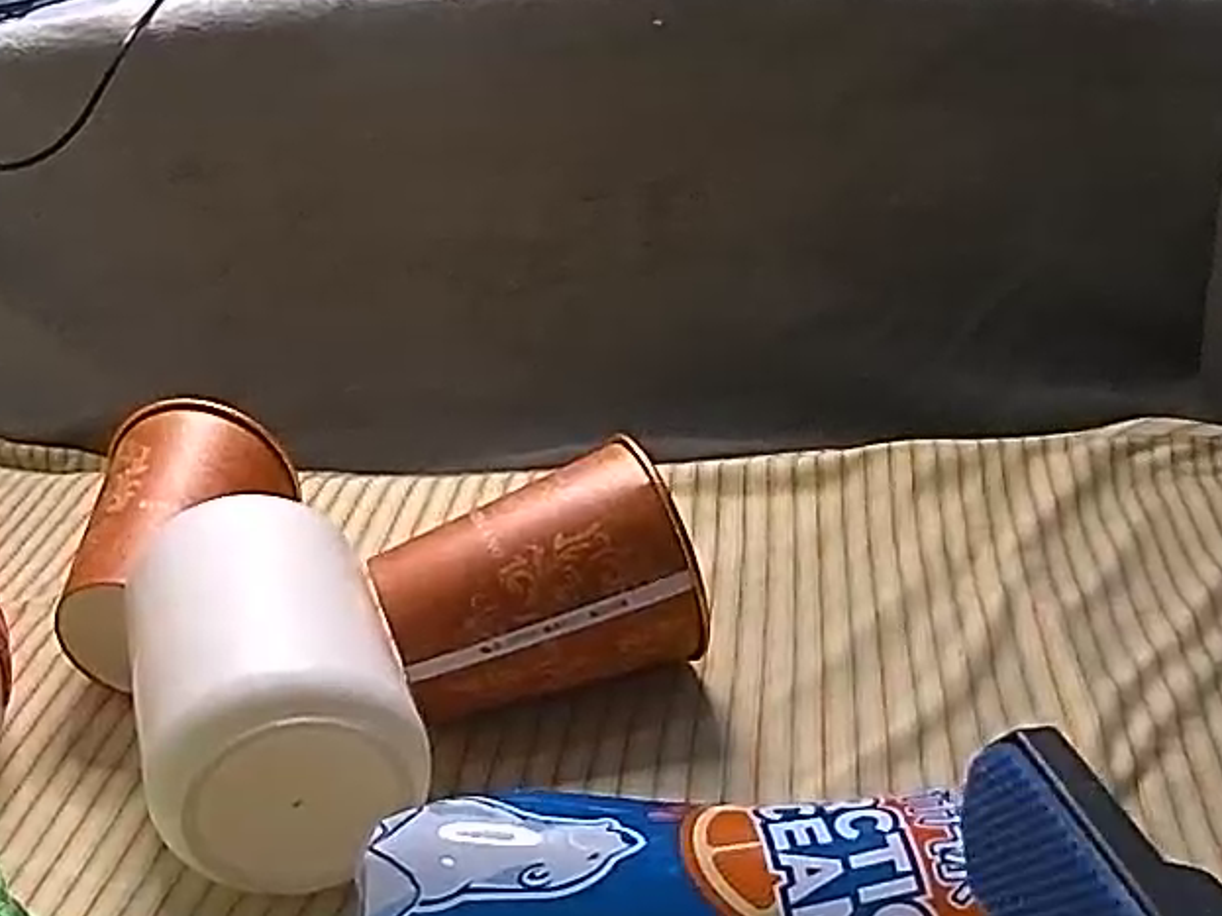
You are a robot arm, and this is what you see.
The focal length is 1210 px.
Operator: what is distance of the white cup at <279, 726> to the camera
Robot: About 0.260m.
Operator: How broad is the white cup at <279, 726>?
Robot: About 0.064m.
